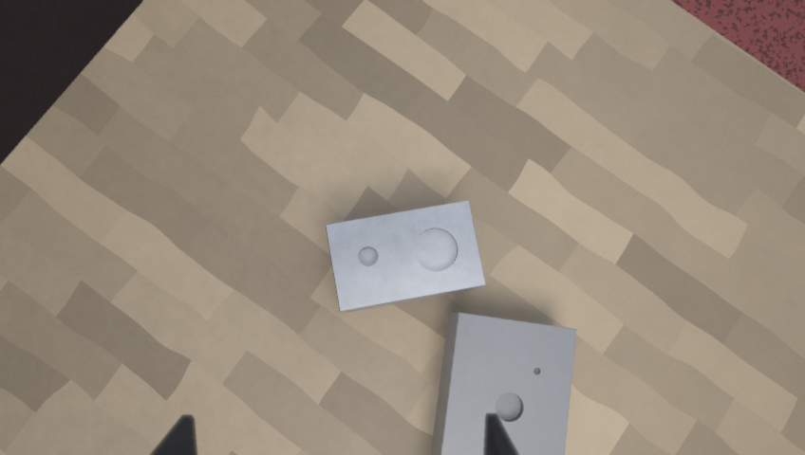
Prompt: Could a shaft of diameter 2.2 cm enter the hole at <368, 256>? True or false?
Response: False.

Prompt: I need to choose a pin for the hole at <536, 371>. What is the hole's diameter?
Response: 0.5 cm.

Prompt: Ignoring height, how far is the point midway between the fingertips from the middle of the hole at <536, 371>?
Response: 13.2 cm.

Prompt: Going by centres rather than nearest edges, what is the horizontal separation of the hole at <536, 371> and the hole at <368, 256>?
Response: 15.0 cm.

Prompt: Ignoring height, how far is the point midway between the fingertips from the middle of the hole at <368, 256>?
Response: 7.4 cm.

